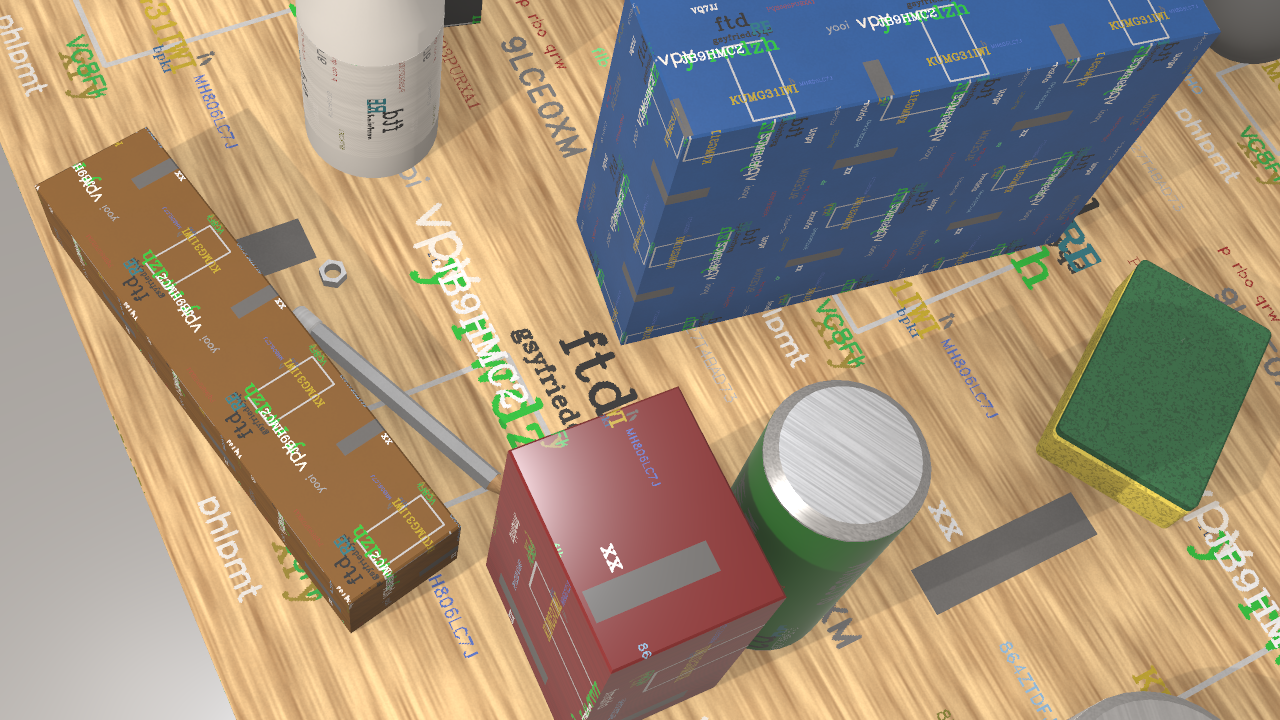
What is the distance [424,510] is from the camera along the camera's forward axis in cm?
53.8

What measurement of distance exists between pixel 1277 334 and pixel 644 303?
0.289 meters

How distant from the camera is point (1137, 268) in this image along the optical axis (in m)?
0.642

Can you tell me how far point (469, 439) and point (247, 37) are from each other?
20.8 centimetres

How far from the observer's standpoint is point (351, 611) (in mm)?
530

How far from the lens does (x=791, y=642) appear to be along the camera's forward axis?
0.568 m

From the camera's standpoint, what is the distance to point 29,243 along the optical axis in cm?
130.8

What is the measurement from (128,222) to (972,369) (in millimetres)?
341

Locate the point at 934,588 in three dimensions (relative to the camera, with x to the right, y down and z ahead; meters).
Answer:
(0.114, 0.089, 0.595)

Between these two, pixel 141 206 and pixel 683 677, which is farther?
pixel 141 206

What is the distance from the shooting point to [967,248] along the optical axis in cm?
64.6

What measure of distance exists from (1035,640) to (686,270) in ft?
0.646

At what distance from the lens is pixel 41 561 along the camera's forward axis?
1194mm

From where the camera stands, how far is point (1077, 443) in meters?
0.604

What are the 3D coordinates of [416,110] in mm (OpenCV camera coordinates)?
(-88, -99, 606)

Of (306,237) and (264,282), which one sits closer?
(264,282)
